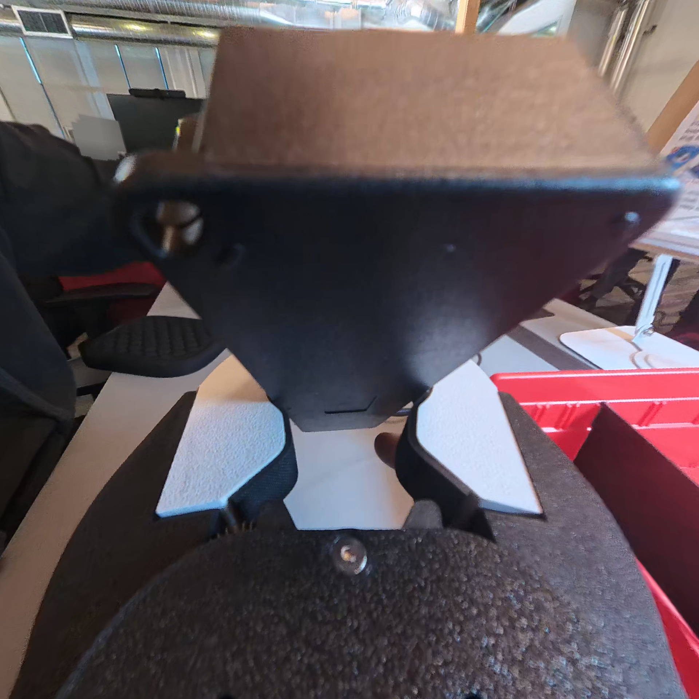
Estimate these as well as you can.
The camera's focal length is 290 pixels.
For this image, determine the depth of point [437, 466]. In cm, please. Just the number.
6.8
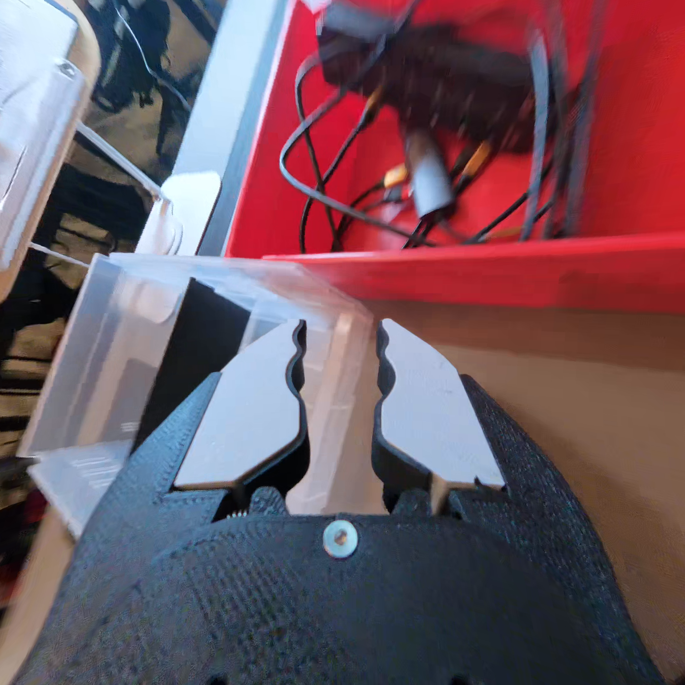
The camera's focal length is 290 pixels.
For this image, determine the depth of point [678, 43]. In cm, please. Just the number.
17.8
